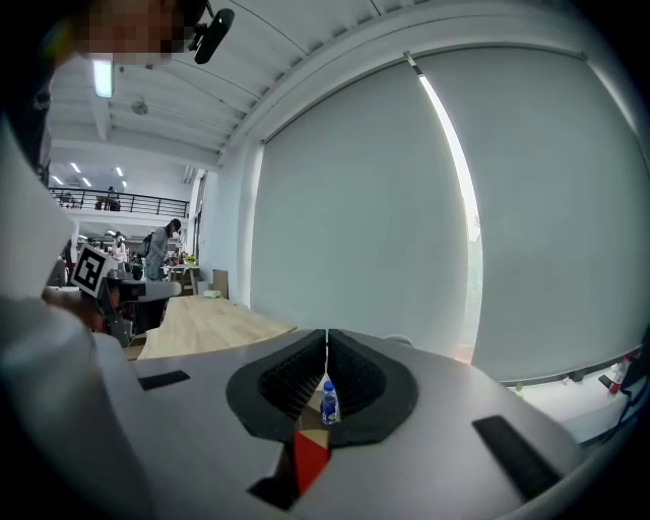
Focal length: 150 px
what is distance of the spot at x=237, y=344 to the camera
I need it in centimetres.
The spot at x=237, y=344 lies at roughly 58.1 centimetres from the camera.
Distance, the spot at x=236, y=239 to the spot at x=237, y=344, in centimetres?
The actual distance between the spot at x=236, y=239 and the spot at x=237, y=344 is close to 112.5 centimetres.
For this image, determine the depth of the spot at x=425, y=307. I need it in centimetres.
The spot at x=425, y=307 sits 65.9 centimetres from the camera.
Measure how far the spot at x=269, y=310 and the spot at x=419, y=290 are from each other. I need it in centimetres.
From the spot at x=269, y=310 to the spot at x=419, y=290 it is 129.5 centimetres.
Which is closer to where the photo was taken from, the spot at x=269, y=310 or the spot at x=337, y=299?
Measured from the camera, the closer of the spot at x=269, y=310 and the spot at x=337, y=299 is the spot at x=337, y=299.
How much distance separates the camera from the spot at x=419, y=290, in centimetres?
The camera is separated from the spot at x=419, y=290 by 67.7 centimetres.
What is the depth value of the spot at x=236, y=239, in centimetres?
In camera coordinates, the spot at x=236, y=239 has a depth of 141.9 centimetres.
